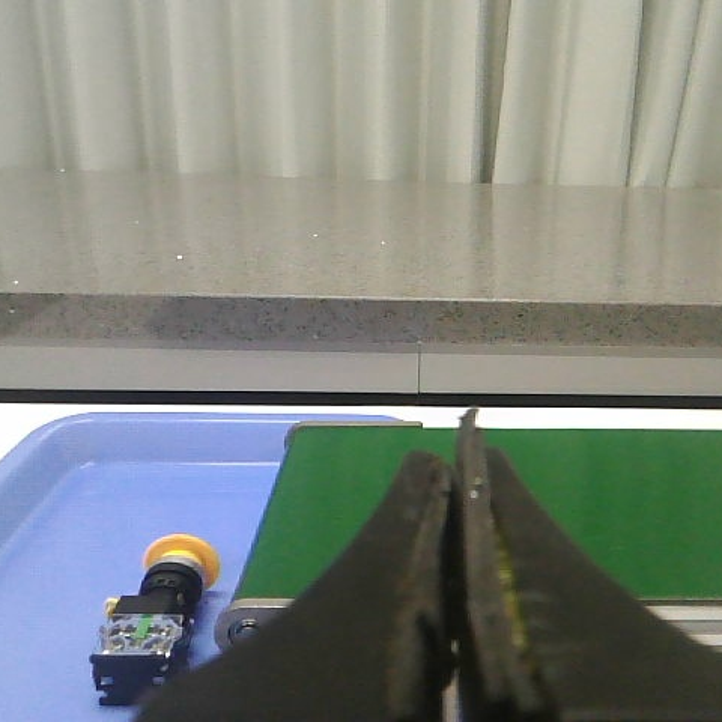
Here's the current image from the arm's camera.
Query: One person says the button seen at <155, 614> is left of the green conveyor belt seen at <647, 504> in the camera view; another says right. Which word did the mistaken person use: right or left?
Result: right
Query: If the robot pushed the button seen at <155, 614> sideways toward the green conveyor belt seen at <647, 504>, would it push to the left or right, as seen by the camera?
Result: right
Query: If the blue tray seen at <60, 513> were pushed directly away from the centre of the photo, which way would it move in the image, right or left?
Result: left
